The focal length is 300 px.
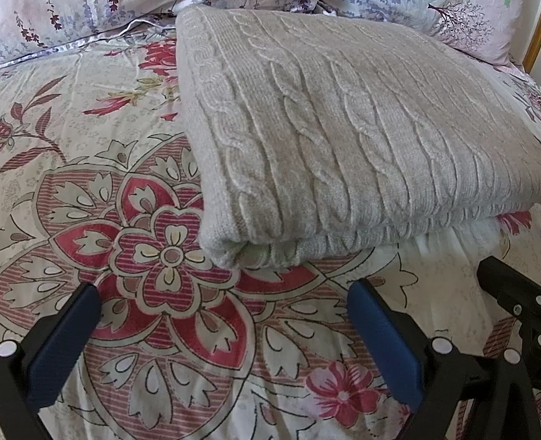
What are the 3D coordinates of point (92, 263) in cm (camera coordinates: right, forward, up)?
(-7.8, 11.3, -2.0)

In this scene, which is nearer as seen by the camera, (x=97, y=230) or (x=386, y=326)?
(x=386, y=326)

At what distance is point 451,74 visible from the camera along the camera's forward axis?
0.167 meters

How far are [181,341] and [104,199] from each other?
0.082m

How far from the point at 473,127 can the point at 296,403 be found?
6.29 inches

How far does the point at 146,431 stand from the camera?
80mm

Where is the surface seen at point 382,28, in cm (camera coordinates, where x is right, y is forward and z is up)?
(9.8, 19.2, 15.2)

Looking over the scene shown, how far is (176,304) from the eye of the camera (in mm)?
108

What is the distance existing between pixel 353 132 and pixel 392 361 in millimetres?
86

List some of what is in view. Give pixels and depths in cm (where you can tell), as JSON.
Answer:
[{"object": "cable-knit sweater", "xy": [362, 140]}, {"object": "floral bed cover", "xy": [44, 226], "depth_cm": 11.8}]

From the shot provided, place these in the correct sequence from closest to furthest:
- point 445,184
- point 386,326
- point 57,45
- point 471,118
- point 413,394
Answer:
1. point 413,394
2. point 386,326
3. point 445,184
4. point 471,118
5. point 57,45

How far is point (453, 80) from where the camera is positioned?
162 millimetres

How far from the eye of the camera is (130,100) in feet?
0.584

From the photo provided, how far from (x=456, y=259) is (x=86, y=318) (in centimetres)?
16.9

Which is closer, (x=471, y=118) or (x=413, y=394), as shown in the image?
(x=413, y=394)

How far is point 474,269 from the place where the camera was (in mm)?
130

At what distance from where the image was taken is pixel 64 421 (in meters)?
0.072

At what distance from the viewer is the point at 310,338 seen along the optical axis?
0.106 m
